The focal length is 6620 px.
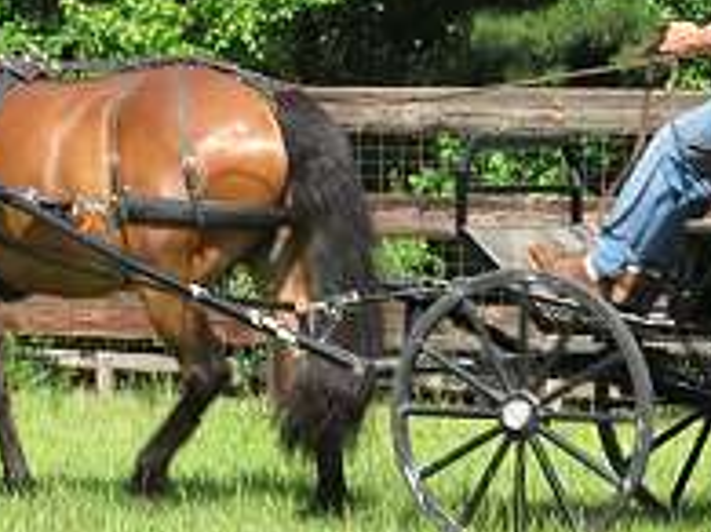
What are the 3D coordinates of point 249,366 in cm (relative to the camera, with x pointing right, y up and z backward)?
(-52, -50, -3281)

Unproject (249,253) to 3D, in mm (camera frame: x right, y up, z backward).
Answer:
(-350, 42, -21937)

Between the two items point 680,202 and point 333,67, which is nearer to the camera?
point 680,202

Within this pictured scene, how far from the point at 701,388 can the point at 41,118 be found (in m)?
3.10

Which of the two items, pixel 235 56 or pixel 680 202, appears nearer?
pixel 680 202

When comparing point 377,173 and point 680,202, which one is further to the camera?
point 377,173

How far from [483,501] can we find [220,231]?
1.27 m

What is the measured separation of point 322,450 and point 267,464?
4395 mm

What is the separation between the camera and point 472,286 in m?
19.8

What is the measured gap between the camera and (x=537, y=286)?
19790 mm

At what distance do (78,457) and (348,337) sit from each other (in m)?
5.27

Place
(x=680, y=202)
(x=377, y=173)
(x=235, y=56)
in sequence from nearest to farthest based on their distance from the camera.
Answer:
(x=680, y=202)
(x=377, y=173)
(x=235, y=56)

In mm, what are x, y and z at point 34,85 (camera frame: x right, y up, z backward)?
(-1119, 630, -23088)

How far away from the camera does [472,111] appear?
100 feet

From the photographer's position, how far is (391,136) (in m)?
34.8

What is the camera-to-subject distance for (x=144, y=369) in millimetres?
34263

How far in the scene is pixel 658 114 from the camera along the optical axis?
28.7 meters

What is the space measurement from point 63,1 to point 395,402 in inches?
917

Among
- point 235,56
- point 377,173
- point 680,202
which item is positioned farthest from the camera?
point 235,56

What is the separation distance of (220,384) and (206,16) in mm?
20211

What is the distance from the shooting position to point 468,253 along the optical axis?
70.0ft

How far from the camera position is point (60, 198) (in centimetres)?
2225

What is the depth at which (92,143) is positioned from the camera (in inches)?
875
